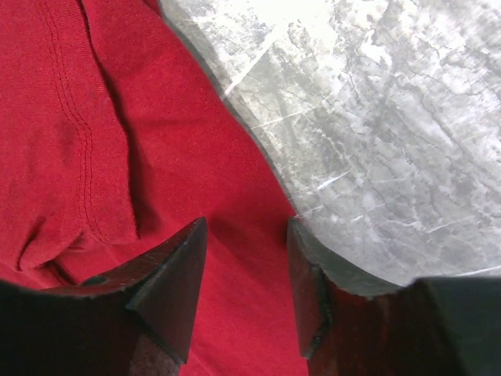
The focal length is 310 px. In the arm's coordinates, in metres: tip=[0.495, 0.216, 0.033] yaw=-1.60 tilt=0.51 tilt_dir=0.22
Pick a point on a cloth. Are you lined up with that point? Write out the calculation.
Cloth: pixel (122, 146)
Going straight down, the gripper lands at: (247, 220)
Offset right in the image ≈ -0.057 m
Offset up in the image ≈ 0.036 m
Image right, in the arm's axes = (cos(yaw), sin(yaw)) = (cos(-1.60), sin(-1.60)) = (-0.029, -1.000)
Image up, in the arm's axes = (-sin(yaw), cos(yaw)) = (1.000, -0.029)
Move = offset right × image right + offset up × image up = -0.057 × (-0.029, -1.000) + 0.036 × (1.000, -0.029) = (0.038, 0.056) m
Goal = tip + move = (0.495, 0.216) + (0.038, 0.056) = (0.533, 0.272) m
Length of the move = √(0.038² + 0.056²) = 0.068 m
Lined up (within 0.02 m)? 0.068 ≥ 0.02, so no
